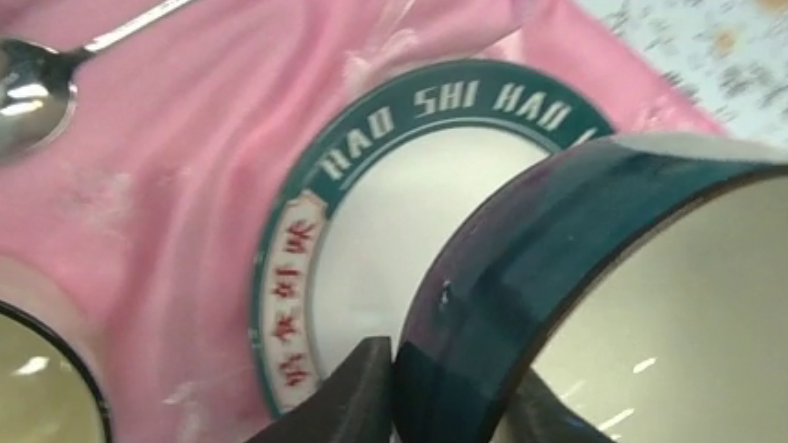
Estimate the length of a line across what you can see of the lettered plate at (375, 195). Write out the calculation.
Real size ~ 15.7 cm
Edge pixels: (252, 340), (530, 69)
Size in pixels = sqrt((530 - 252)**2 + (340 - 69)**2) = 388 px
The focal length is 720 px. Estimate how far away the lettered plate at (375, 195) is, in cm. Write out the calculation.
Depth = focal length * real size / size in pixels = 720 * 15.7 / 388 = 29.1 cm
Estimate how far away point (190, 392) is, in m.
0.270
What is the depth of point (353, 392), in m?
0.113
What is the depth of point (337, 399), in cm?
10.9
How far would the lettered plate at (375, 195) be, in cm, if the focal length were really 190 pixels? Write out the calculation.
Depth = focal length * real size / size in pixels = 190 * 15.7 / 388 = 7.7 cm
